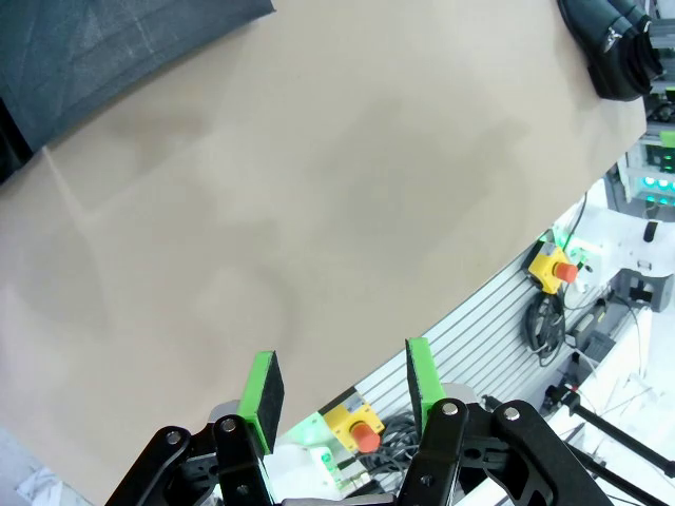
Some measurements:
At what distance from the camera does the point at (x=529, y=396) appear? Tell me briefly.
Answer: It's about 86.5 centimeters away.
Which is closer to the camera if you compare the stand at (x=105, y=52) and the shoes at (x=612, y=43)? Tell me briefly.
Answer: Looks like the stand.
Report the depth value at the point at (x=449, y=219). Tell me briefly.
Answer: Roughly 44.2 centimeters from the viewpoint.
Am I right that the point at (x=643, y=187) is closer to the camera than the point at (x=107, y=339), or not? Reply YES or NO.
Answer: NO
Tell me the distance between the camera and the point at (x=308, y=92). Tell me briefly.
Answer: It's about 33.9 centimeters away.
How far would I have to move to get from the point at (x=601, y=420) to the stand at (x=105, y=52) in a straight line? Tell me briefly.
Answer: It's about 110.0 centimeters.
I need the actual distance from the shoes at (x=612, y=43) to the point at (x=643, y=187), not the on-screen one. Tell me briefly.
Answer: Around 245.4 centimeters, point to point.
